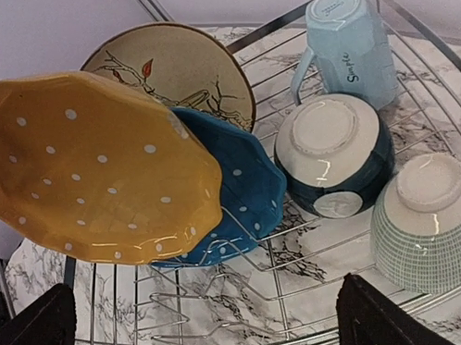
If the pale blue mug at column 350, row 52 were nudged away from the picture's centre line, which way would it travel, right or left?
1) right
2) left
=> 1) right
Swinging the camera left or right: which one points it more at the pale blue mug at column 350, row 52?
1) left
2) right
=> 2) right
